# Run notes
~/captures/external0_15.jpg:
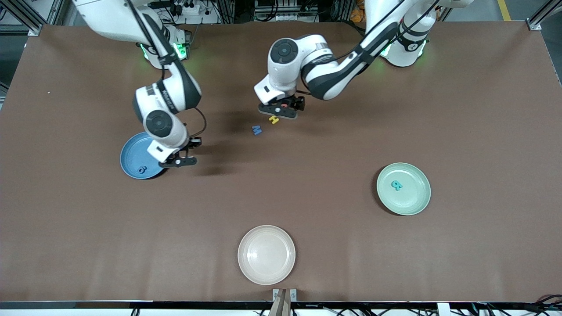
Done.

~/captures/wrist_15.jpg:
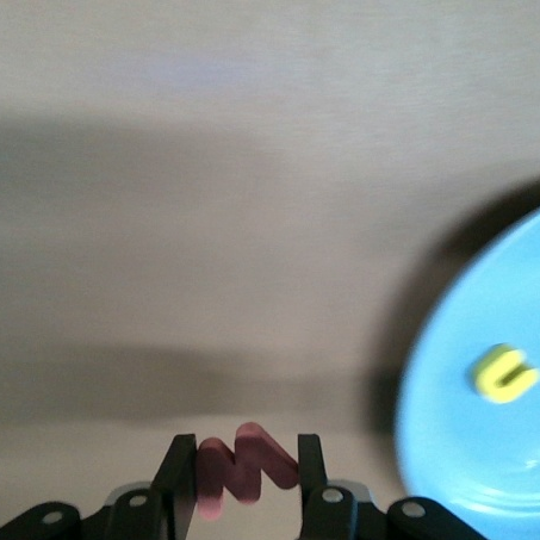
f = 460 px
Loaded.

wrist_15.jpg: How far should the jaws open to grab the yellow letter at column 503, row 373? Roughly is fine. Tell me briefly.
About 3 cm across.

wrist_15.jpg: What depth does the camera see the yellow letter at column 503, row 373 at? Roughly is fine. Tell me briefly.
21 cm or so.

